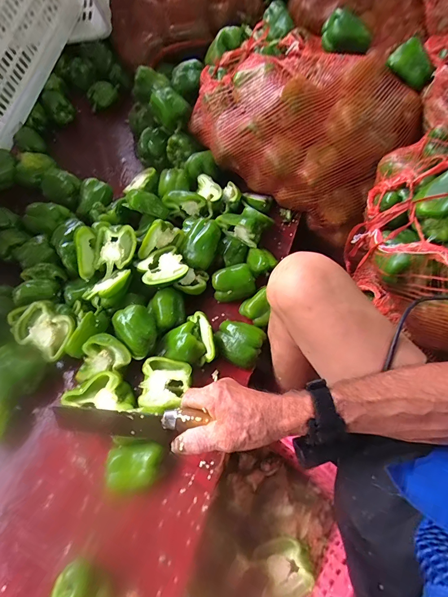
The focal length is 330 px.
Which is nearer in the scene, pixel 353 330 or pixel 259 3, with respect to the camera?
pixel 353 330

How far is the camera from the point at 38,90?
0.803 metres

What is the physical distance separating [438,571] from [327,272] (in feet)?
0.890

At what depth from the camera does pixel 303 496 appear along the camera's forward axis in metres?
0.598

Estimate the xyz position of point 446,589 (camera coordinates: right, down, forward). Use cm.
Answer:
(13.4, 17.6, 19.7)

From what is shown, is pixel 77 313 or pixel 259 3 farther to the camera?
pixel 259 3

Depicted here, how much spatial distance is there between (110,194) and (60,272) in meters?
0.201

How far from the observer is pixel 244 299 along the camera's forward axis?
23.54 inches

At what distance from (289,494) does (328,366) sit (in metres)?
0.323

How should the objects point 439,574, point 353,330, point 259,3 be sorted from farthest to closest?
point 259,3 > point 353,330 > point 439,574

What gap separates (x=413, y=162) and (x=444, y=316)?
255mm

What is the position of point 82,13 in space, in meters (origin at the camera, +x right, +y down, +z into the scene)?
(-0.342, -0.686, 0.787)

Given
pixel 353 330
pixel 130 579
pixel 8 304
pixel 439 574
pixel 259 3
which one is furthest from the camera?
pixel 259 3

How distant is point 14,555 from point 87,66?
1016 millimetres

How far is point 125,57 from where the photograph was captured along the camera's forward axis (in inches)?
33.57

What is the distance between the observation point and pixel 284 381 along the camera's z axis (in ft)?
1.781

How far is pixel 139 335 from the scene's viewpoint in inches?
20.27

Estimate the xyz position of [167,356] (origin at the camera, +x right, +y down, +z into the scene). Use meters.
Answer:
(-0.090, 0.093, 0.526)

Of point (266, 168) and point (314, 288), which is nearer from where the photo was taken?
point (314, 288)

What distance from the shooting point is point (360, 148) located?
609 millimetres

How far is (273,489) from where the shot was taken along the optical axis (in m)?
0.602

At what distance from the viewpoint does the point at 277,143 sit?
0.611 metres

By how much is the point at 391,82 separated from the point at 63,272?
30.41 inches
